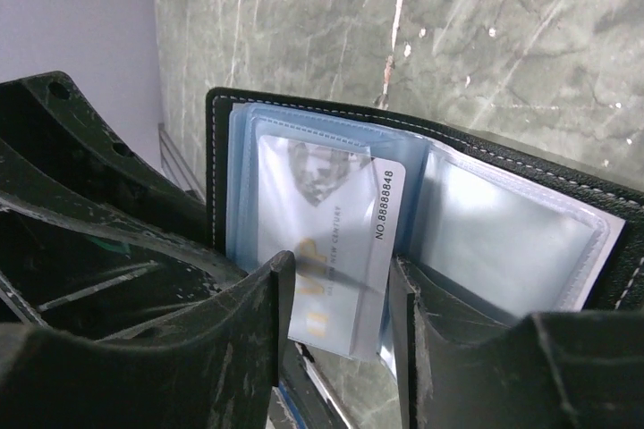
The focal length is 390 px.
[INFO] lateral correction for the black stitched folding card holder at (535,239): Right
